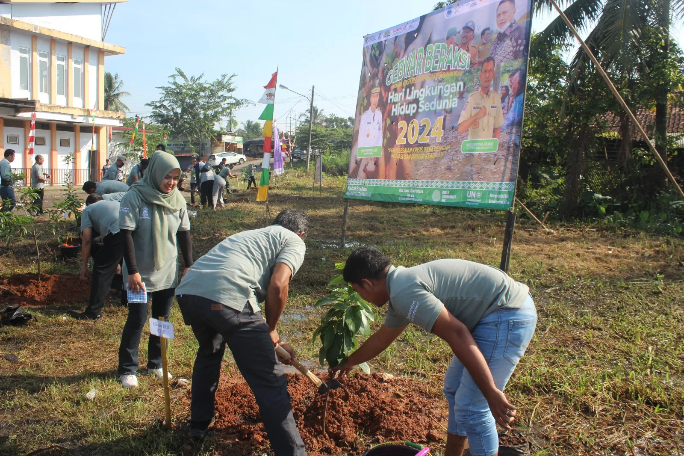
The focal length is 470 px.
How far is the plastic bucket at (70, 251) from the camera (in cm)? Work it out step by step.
Endpoints: (58, 246), (80, 246)
True span ≈ 33.4 cm
Span in pixels = 80 − 58 = 22 px
Depth = focal length × true span ÷ span in pixels = 470 × 33.4 ÷ 22 = 713.5 cm
